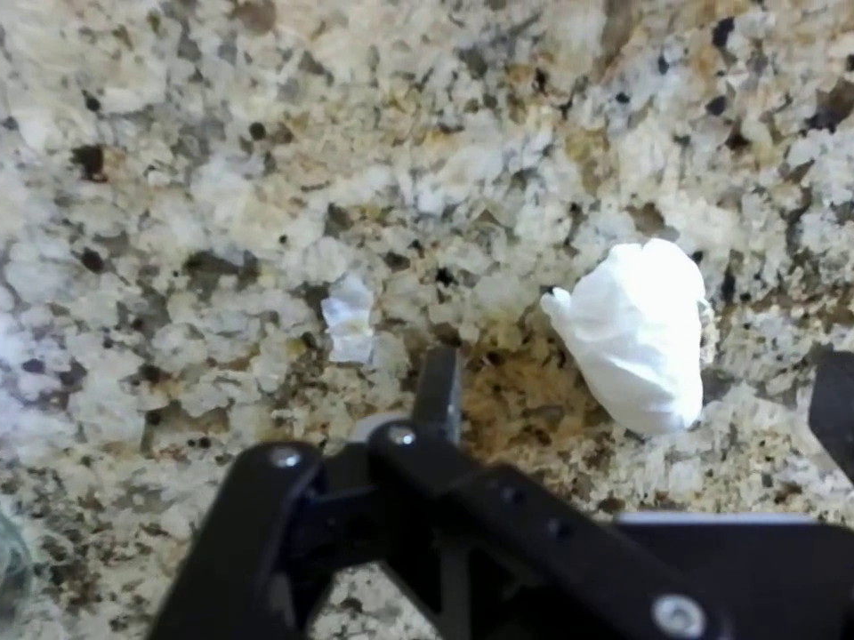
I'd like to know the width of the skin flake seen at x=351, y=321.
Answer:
0.014m.
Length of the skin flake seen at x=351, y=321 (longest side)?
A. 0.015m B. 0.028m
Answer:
B
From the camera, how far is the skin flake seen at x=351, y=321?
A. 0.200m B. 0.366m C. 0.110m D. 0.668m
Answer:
A
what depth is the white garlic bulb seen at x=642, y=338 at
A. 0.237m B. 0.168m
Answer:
B
